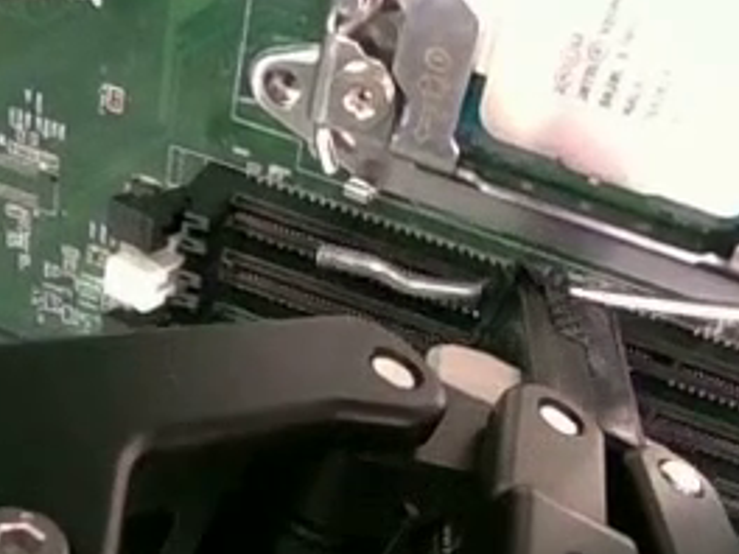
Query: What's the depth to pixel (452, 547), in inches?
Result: About 4.3 inches
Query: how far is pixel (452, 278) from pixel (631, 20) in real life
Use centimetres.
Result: About 4.8 centimetres
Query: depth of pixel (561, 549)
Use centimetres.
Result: About 9.3 centimetres
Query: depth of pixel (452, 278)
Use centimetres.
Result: About 16.8 centimetres
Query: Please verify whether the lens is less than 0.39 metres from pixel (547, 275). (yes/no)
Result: Yes
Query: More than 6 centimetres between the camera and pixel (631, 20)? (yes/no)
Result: Yes
